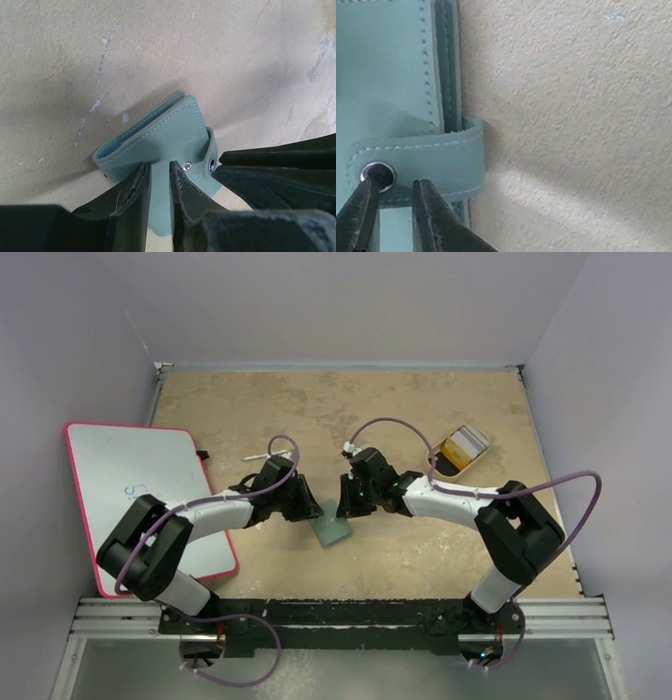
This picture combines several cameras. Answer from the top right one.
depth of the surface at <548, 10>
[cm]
15.3 centimeters.

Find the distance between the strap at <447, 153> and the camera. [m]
About 0.151 meters.

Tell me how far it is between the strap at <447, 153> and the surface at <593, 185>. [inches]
It comes to 1.8 inches.

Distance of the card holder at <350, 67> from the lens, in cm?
Depth: 15.5 centimeters.

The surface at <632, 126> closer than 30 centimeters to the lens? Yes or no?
yes

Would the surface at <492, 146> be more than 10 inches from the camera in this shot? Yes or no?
no

